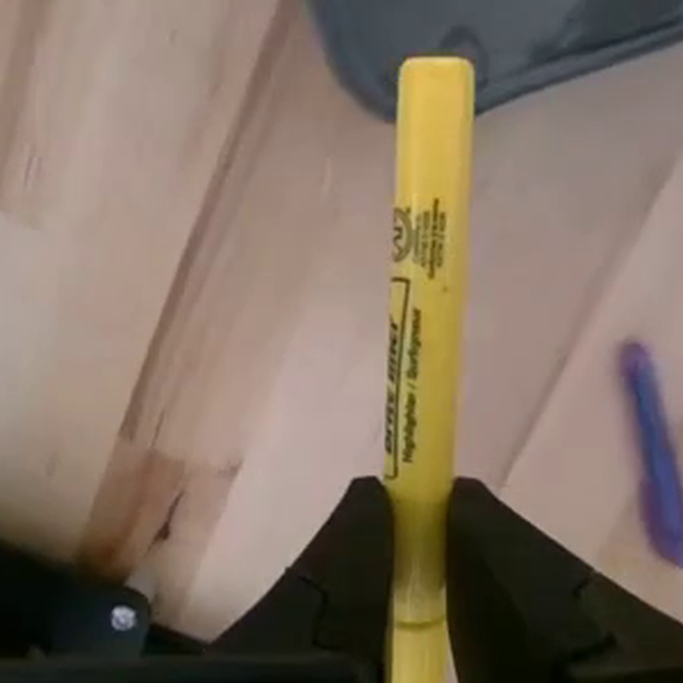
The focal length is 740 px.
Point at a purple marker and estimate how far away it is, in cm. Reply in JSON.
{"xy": [663, 497], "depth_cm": 27.2}
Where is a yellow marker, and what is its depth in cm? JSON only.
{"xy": [435, 78], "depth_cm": 8.7}
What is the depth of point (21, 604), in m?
0.27
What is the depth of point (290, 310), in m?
0.26
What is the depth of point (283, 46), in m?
0.23
